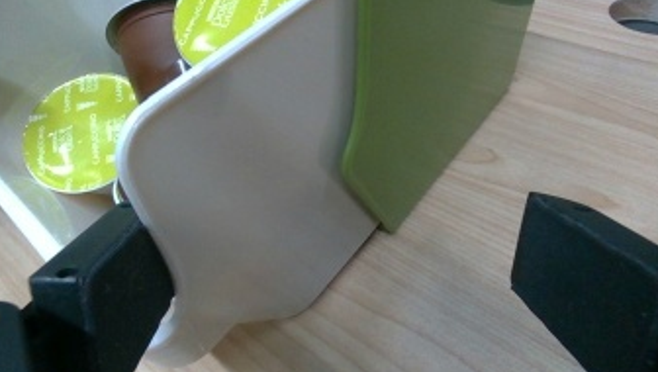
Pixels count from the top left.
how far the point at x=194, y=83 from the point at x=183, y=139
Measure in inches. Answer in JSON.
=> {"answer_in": 0.4}
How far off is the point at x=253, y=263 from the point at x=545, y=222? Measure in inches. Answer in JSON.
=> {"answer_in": 2.5}
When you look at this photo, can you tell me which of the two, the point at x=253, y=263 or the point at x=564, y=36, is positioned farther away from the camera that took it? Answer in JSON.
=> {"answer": "point at x=564, y=36"}
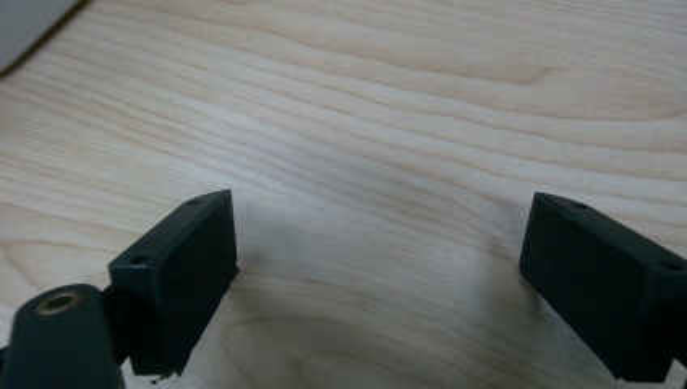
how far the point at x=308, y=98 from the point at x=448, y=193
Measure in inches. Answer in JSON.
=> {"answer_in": 2.4}
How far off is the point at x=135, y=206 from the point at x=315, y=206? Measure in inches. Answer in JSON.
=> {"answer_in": 2.3}
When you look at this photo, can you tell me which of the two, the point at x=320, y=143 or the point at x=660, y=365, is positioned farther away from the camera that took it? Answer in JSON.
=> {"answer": "point at x=320, y=143"}
